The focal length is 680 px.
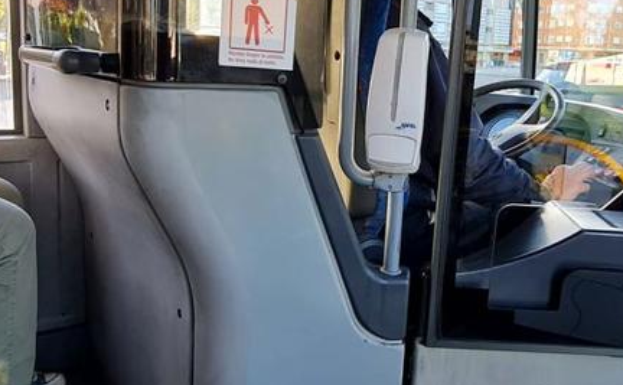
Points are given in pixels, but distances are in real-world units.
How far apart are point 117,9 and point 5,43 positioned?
120 cm

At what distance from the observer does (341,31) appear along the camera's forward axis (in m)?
1.59

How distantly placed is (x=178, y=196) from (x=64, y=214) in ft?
3.87

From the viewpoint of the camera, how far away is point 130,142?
1277 millimetres

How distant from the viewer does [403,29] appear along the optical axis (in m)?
1.30

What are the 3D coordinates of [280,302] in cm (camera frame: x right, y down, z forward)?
(-7, 23, 143)

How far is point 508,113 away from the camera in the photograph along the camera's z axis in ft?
10.1

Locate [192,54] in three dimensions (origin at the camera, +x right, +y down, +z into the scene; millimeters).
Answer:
(-222, -257, 1242)

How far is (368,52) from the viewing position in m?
1.60

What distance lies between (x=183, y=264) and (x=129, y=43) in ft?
1.59

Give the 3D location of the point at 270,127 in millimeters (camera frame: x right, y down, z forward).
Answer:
(-83, -129, 1335)

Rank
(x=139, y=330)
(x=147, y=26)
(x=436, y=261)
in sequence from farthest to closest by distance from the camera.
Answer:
(x=139, y=330), (x=436, y=261), (x=147, y=26)

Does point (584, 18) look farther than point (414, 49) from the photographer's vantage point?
Yes

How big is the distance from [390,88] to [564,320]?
0.73 metres

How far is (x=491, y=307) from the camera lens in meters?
1.62

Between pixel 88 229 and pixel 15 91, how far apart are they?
0.56 m

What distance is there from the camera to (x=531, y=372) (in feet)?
5.05

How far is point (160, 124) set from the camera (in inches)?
49.0

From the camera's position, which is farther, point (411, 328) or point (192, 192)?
point (411, 328)

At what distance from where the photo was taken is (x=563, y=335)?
5.23ft

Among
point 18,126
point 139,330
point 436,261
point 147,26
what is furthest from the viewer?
point 18,126

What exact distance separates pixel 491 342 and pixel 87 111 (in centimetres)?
104
